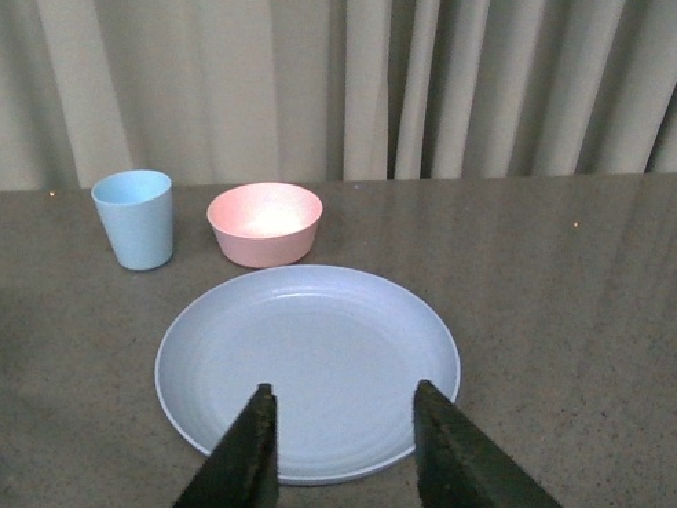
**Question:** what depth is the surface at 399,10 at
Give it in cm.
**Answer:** About 64.2 cm

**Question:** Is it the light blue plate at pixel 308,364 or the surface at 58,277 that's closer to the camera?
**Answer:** The light blue plate at pixel 308,364

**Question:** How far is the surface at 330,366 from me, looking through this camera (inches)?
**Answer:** About 16.8 in

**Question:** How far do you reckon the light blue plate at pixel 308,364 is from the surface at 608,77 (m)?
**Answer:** About 0.555 m

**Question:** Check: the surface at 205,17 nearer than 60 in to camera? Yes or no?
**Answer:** Yes

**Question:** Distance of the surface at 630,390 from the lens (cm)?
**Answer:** About 42.8 cm

